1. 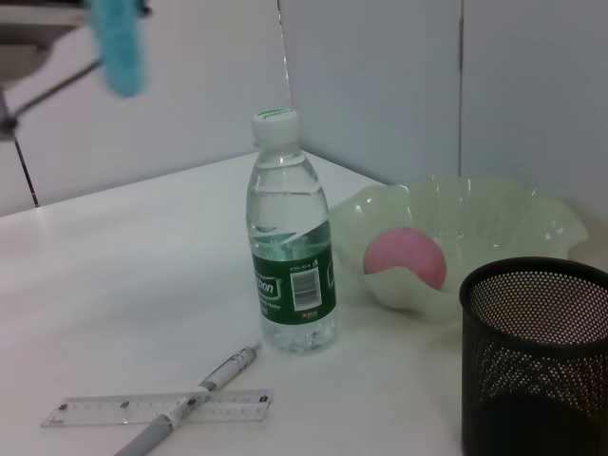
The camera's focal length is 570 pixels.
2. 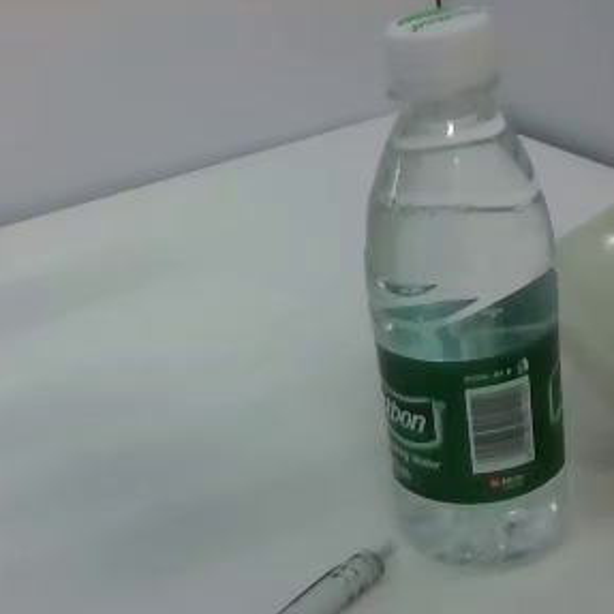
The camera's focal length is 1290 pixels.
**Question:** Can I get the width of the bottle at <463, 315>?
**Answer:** roughly 57mm

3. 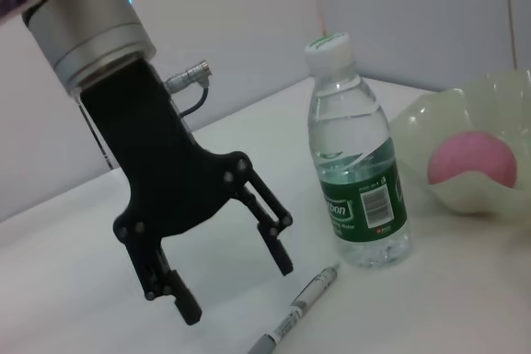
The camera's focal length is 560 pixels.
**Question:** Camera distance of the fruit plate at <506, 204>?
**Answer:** roughly 420mm

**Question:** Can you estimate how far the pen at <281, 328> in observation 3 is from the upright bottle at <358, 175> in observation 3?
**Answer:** roughly 126mm

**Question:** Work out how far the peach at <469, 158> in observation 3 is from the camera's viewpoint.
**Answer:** roughly 445mm

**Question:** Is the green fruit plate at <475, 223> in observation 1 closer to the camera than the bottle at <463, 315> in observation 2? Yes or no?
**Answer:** no

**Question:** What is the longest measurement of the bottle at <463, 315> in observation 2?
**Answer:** roughly 181mm

